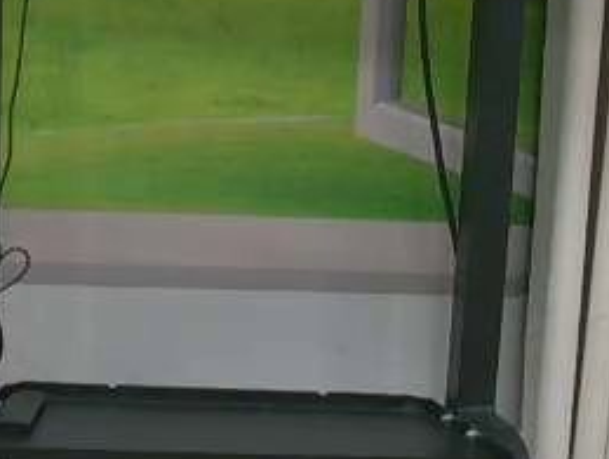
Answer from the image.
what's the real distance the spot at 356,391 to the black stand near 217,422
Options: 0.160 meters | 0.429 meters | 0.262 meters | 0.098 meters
0.262 meters
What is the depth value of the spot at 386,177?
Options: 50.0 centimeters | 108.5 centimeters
108.5 centimeters
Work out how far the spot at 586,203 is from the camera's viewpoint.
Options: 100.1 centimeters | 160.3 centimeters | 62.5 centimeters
100.1 centimeters
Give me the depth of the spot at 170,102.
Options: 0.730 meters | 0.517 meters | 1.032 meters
1.032 meters
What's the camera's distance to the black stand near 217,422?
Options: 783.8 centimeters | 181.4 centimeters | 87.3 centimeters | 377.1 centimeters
87.3 centimeters
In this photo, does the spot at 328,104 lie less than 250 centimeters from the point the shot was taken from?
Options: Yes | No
Yes
